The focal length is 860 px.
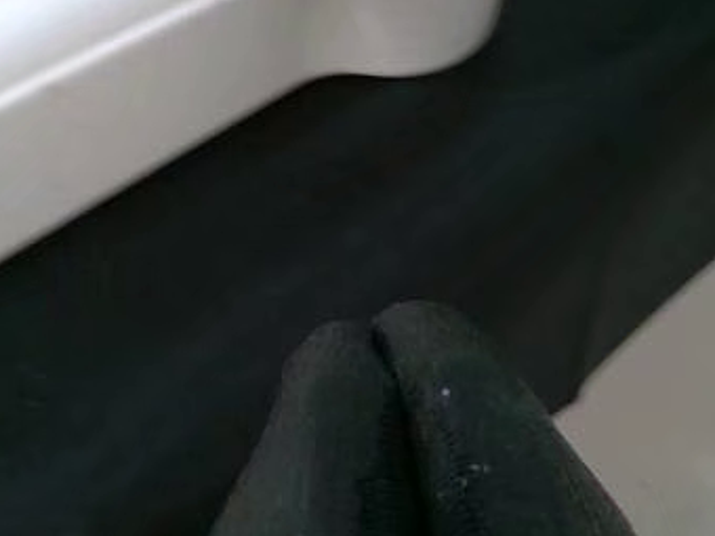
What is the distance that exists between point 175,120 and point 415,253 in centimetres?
6.8

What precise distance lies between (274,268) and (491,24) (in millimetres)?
106

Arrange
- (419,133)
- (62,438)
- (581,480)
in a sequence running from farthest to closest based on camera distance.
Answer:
(419,133), (62,438), (581,480)

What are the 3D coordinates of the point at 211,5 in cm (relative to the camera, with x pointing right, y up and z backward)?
(-3.4, 6.1, -19.6)

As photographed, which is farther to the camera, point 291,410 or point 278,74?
point 278,74

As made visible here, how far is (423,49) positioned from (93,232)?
4.12 inches

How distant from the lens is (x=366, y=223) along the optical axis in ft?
0.714

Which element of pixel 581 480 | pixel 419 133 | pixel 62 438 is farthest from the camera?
pixel 419 133

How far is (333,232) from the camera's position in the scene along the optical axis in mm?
215

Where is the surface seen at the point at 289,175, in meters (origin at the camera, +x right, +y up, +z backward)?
(-0.018, 0.024, -0.223)

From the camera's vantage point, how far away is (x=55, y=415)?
7.15 inches

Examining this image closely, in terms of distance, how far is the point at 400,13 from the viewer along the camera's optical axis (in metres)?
0.231

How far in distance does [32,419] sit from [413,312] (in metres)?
0.118

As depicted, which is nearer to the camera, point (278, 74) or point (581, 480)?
point (581, 480)

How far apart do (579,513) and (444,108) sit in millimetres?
188

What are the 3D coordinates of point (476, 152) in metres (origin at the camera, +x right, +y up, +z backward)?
(0.032, 0.031, -0.233)

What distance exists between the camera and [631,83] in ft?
0.842

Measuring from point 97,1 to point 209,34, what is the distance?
35 millimetres

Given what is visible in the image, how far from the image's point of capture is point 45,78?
0.176 metres

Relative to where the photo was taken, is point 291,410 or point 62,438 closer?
point 291,410

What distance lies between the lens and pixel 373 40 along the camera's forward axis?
0.238 meters

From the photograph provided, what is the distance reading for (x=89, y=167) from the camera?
0.658 feet

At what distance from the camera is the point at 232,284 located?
204mm
